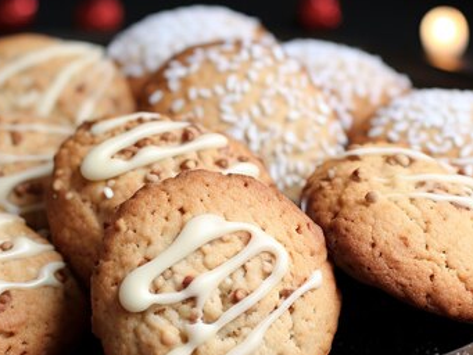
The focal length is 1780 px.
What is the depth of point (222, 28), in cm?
57.0
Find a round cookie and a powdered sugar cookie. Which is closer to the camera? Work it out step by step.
Round cookie: pixel (214, 293), depth ~ 43.0 cm
Powdered sugar cookie: pixel (251, 104), depth ~ 50.9 cm
Comparison: 43.0 < 50.9
Closer: round cookie
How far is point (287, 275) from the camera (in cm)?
43.7
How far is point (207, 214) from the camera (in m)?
0.44
